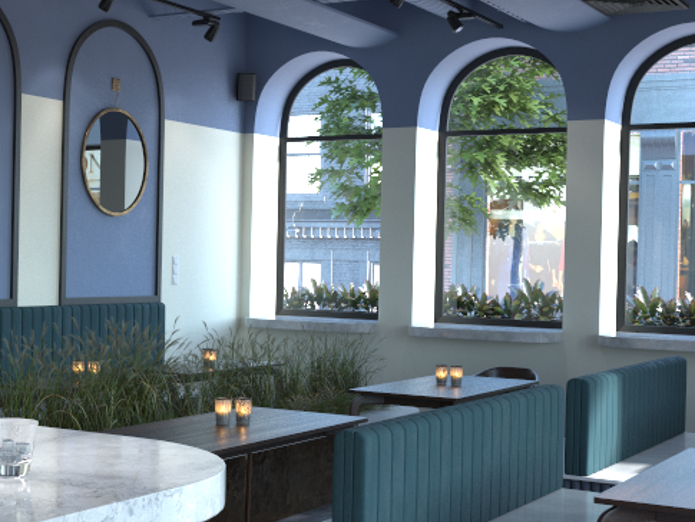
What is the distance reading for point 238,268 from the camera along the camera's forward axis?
11.6m

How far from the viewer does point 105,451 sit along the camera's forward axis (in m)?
2.74

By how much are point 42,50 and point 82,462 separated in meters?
7.05

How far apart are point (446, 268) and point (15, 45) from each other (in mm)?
4355

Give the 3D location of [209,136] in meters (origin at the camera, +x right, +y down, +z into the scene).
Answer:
(-1.22, -1.09, 11.17)

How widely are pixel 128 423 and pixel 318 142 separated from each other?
5519 mm

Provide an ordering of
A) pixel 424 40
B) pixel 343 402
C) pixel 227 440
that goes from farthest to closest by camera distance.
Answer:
1. pixel 424 40
2. pixel 343 402
3. pixel 227 440

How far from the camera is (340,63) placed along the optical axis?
11.8 m

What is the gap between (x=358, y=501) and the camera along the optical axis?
14.2ft

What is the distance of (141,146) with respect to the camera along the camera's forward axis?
33.6 ft

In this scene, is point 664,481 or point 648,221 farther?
point 648,221

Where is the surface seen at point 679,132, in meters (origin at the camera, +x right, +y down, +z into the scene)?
(2.63, -1.02, 10.43)

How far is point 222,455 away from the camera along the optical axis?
542cm

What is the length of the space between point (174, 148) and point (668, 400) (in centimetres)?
466

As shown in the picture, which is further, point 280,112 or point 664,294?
point 280,112

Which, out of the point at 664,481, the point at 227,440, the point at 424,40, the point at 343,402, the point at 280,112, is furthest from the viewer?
the point at 280,112

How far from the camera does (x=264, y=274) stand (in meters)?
11.9

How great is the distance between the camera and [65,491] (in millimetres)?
2261

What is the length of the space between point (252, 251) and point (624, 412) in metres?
5.12

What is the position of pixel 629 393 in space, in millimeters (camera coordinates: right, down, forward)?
(1579, 747, 7330)

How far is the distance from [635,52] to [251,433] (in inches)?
230

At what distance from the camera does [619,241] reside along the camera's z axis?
10.6m

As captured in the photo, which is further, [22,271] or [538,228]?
[538,228]
